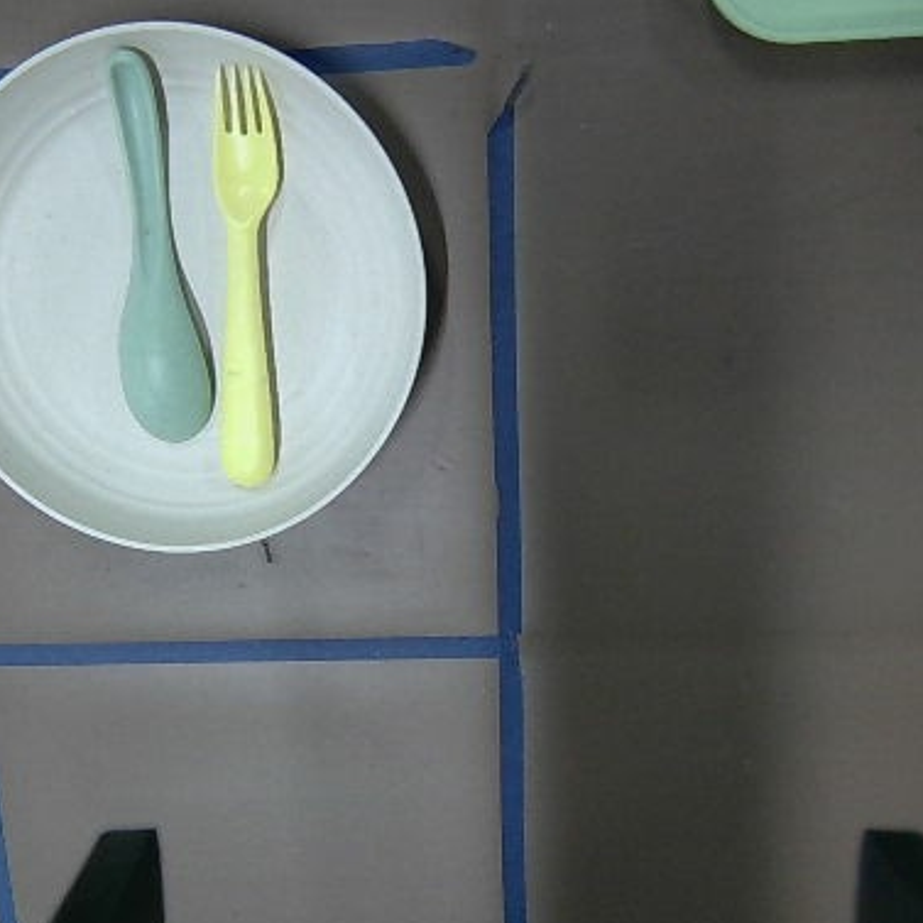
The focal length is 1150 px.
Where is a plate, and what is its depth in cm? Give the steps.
Position in the image: (28, 219)
Edges: (170, 23), (170, 549)
Size in the image = 549 - 23 = 526 px
True size ~ 20.5 cm
Depth = focal length * true size / size in the image = 1150 * 20.5 / 526 = 44.8 cm
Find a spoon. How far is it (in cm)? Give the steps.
Position in the image: (165, 361)
Edges: (125, 49), (174, 440)
Size in the image = sqrt((174 - 125)**2 + (440 - 49)**2) = 394 px
True size ~ 15.3 cm
Depth = focal length * true size / size in the image = 1150 * 15.3 / 394 = 44.7 cm
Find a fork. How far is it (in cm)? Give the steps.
Position in the image: (246, 145)
Edges: (247, 67), (247, 485)
Size in the image = 485 - 67 = 418 px
True size ~ 16.3 cm
Depth = focal length * true size / size in the image = 1150 * 16.3 / 418 = 44.8 cm
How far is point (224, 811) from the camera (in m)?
0.52
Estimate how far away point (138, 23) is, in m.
0.42
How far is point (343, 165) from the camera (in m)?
0.44
